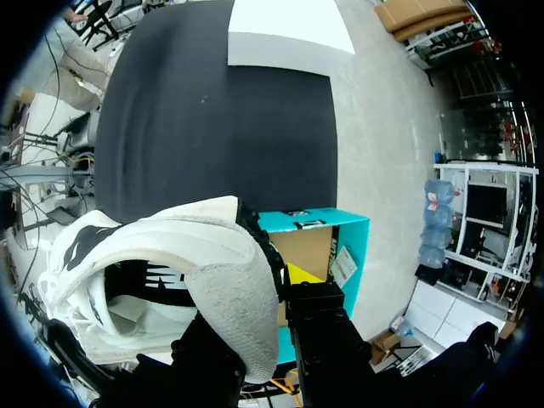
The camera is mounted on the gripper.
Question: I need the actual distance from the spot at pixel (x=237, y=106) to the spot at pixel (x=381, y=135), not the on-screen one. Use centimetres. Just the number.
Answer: 156.3

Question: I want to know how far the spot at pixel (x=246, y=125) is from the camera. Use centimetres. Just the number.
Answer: 40.9

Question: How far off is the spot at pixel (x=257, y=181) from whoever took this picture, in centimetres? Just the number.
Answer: 43.1

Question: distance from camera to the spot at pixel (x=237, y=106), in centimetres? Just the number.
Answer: 39.8

